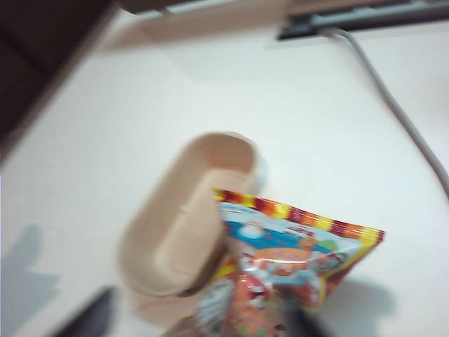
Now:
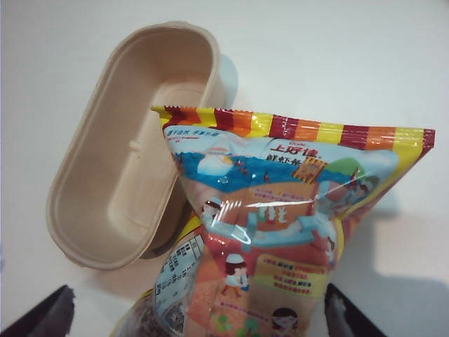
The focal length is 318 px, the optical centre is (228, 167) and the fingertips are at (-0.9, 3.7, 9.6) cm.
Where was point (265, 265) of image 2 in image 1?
[275, 296]
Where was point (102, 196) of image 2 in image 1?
[153, 244]
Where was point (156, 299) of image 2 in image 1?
[199, 315]
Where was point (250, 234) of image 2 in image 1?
[268, 276]
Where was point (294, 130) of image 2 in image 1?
[302, 218]
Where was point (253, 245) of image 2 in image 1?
[270, 282]
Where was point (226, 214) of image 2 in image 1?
[256, 262]
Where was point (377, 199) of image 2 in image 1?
[348, 269]
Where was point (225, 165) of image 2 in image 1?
[257, 232]
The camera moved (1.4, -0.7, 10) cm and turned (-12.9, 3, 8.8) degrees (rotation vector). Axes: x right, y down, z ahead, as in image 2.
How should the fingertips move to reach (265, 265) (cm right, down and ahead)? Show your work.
Same point in image 1: (275, 296)
Lens distortion: small
Without the rotation = (275, 296) rotated by (12.9, -3, -8.8) degrees = (268, 211)
Shift in y = 211 - 265 = -54 px
Pixels from centre = 211 - 167 = 44 px
Depth = (focal length * move down - pixels from centre * move ahead) / shift = (318 * (-0.7) - 44 * 10) / (-54) = (-222.6 - 440) / (-54) = -662.6 / (-54) = 12.3 cm
Right of the camera = (x - centre x) * depth / focal length = (265 - 228) * 12.3 / 318 = 1.4 cm
Down from the camera = (y - centre y) * depth / focal length = (265 - 167) * 12.3 / 318 = 3.8 cm
From the fingertips = (right, down, depth) - fingertips = (1.4, 3.8, 12.3) - (-0.9, 3.7, 9.6) = (2.3, 0.1, 2.7) cm
Between the fingers? no
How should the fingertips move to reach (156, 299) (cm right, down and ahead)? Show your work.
Same point in image 1: (199, 315)
Lens distortion: small
Without the rotation = (199, 315) rotated by (12.9, -3, -8.8) degrees = (201, 239)
Shift in y = 239 - 299 = -60 px
Pixels from centre = 239 - 167 = 72 px
Depth = (focal length * move down - pixels from centre * move ahead) / shift = (318 * (-0.7) - 72 * 10) / (-60) = (-222.6 - 720) / (-60) = -942.6 / (-60) = 15.7 cm
Right of the camera = (x - centre x) * depth / focal length = (156 - 228) * 15.7 / 318 = -3.6 cm
Down from the camera = (y - centre y) * depth / focal length = (299 - 167) * 15.7 / 318 = 6.5 cm
From the fingertips = (right, down, depth) - fingertips = (-3.6, 6.5, 15.7) - (-0.9, 3.7, 9.6) = (-2.7, 2.8, 6.1) cm
Between the fingers? no
